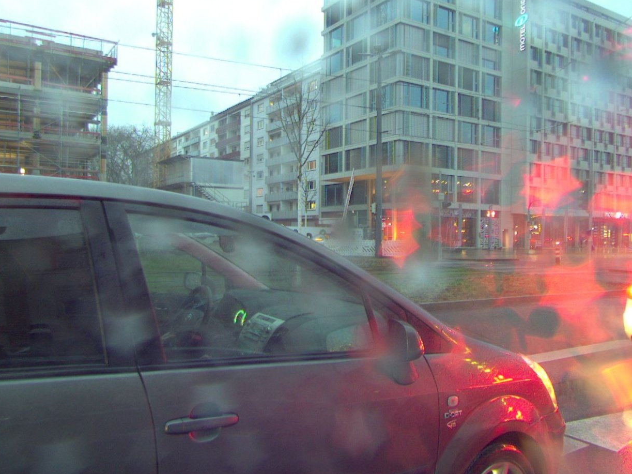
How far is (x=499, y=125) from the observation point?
66.4m

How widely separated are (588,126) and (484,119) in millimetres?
19444

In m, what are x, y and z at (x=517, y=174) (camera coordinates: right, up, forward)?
(24.85, 7.47, 66.51)

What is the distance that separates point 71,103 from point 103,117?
325cm

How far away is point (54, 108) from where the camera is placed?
3912 centimetres

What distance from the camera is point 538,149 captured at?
67.6 meters

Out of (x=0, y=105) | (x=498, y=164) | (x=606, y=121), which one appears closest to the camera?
(x=0, y=105)

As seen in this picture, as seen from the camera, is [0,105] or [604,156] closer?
[0,105]

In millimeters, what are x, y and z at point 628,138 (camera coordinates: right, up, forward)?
(46314, 14260, 81425)

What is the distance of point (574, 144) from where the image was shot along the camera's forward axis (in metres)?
72.6

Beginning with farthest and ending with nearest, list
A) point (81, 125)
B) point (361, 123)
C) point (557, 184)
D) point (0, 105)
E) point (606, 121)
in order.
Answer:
1. point (606, 121)
2. point (557, 184)
3. point (361, 123)
4. point (81, 125)
5. point (0, 105)

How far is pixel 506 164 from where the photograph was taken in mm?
67190

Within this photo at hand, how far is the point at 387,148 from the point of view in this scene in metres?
57.3

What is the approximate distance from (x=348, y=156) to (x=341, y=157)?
0.88 meters

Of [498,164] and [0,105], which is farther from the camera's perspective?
[498,164]

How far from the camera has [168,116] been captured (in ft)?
210

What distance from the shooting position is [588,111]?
7423 centimetres

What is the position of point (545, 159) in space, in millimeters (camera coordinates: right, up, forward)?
(29074, 9509, 68574)

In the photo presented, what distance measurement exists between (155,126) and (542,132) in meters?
49.8

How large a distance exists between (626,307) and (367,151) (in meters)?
54.9

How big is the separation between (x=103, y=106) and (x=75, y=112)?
19.2 ft

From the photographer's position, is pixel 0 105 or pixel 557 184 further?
pixel 557 184

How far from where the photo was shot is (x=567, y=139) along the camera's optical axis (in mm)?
71260
